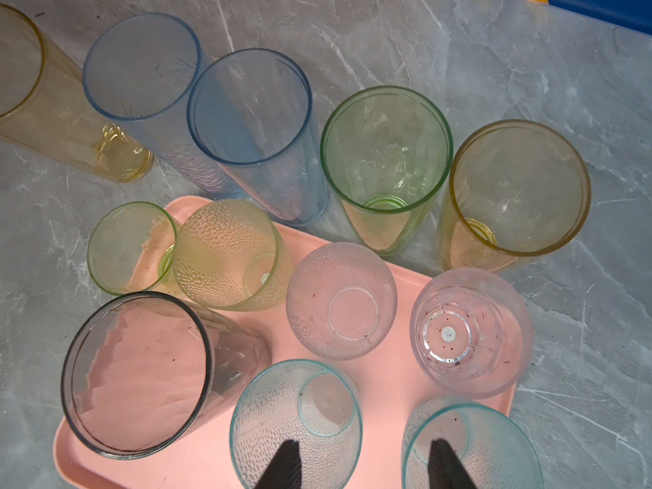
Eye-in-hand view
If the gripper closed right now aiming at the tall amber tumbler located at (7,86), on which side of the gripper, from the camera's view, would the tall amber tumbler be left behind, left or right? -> left
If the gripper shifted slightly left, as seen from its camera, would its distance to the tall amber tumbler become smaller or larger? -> smaller
